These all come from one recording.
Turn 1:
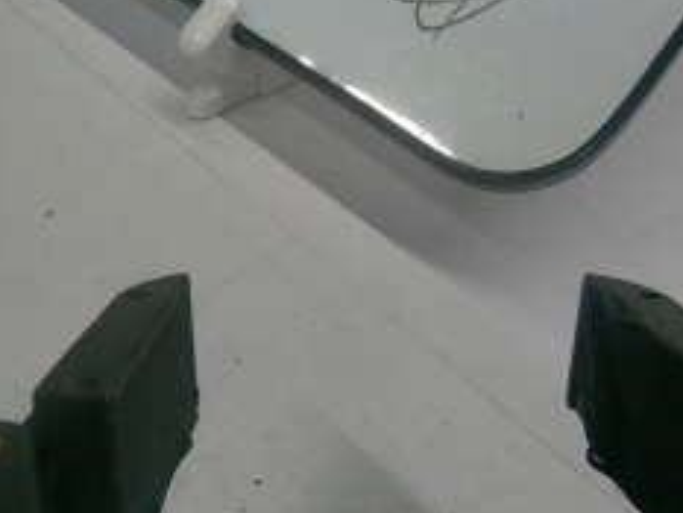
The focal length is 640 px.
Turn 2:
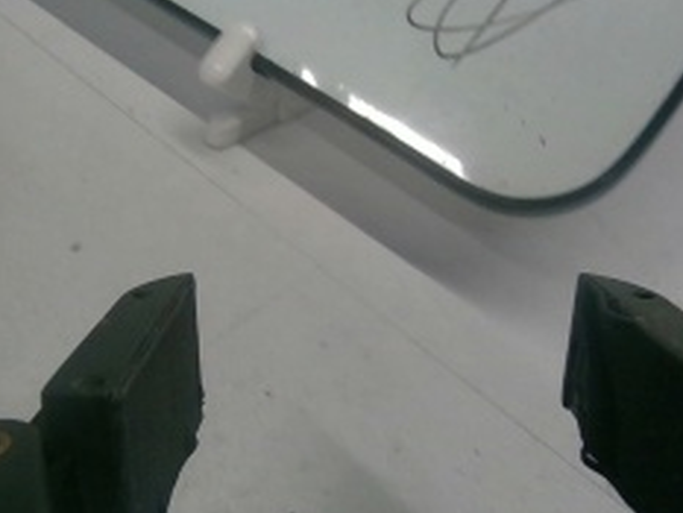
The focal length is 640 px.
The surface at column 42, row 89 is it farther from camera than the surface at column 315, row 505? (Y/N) Y
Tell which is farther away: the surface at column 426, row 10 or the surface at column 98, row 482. Farther: the surface at column 426, row 10
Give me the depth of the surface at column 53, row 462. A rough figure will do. It's roughly 68 millimetres from the lens.
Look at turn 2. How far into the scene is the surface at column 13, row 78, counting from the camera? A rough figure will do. Roughly 230 millimetres from the viewpoint.
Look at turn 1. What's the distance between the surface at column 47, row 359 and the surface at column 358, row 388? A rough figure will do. 75 millimetres
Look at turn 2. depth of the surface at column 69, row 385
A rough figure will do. 68 millimetres or so.
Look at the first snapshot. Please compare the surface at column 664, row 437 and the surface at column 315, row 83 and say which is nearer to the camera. That would be the surface at column 664, row 437.
